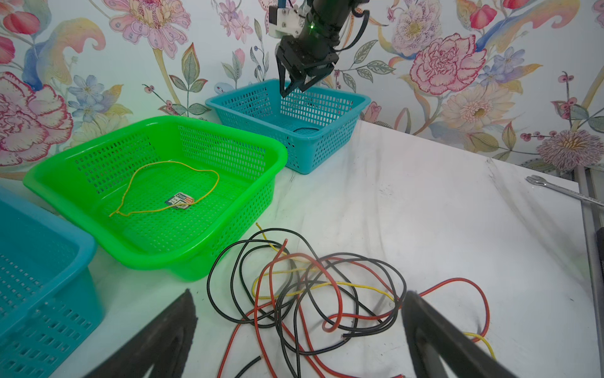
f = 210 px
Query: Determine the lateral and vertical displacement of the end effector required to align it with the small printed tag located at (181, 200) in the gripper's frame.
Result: Left: 9 in, down: 5 in
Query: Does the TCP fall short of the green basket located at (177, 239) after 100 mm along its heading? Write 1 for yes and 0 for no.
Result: 1
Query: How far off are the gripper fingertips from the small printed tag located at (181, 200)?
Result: 15 in
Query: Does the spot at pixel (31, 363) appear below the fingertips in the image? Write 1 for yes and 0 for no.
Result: 1
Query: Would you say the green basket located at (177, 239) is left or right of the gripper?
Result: Left
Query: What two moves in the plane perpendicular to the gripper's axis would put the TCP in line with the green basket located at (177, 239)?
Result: Left: 8 in, down: 5 in
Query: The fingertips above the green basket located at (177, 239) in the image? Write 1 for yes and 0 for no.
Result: 0
